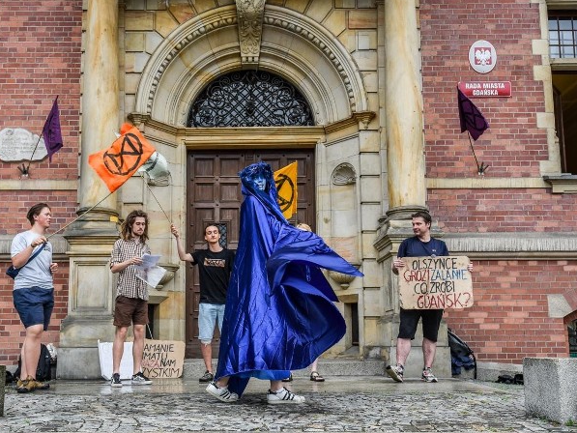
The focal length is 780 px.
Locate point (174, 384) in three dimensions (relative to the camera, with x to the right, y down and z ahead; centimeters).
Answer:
(-123, 181, 836)

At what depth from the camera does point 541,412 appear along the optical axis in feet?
18.0

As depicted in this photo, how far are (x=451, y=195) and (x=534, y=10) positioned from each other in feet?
10.1

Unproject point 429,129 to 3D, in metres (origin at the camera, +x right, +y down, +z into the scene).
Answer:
(2.01, -1.24, 11.23)

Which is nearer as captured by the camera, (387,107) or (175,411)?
(175,411)

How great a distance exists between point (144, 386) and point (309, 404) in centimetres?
247

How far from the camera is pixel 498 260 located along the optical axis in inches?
428

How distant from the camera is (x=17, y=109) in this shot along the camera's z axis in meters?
10.9

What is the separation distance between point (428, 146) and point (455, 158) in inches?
16.6

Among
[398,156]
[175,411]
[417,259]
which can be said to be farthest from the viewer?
[398,156]

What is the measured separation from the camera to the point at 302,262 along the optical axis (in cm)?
590

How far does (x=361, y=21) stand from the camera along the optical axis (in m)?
11.5

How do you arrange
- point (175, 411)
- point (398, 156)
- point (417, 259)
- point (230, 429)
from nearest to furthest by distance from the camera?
point (230, 429), point (175, 411), point (417, 259), point (398, 156)

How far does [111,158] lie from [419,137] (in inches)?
166

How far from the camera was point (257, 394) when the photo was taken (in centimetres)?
699

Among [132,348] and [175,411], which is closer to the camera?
[175,411]

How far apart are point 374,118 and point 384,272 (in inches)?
88.1

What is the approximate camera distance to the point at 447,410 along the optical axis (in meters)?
5.93

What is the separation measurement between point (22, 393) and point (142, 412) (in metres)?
2.01

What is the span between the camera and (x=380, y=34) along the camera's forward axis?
447 inches

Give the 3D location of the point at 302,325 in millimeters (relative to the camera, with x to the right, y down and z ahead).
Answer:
(103, 835, 5988)

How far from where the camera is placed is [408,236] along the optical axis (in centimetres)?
999
